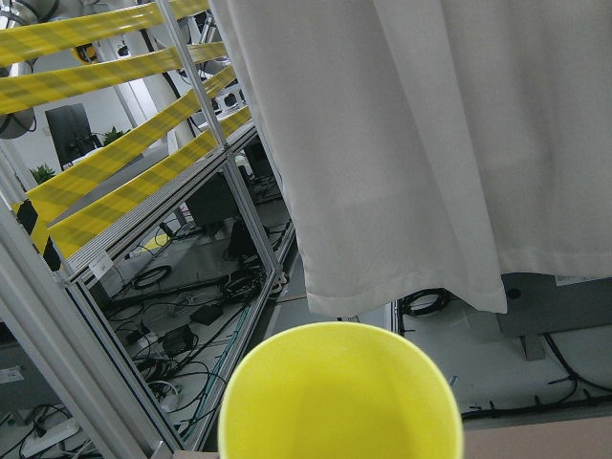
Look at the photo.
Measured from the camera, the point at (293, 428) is 0.18 m away.
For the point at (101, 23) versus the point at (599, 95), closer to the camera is the point at (599, 95).
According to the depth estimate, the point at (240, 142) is 2.34 m from the camera.
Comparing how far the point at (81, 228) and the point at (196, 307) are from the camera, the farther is the point at (196, 307).
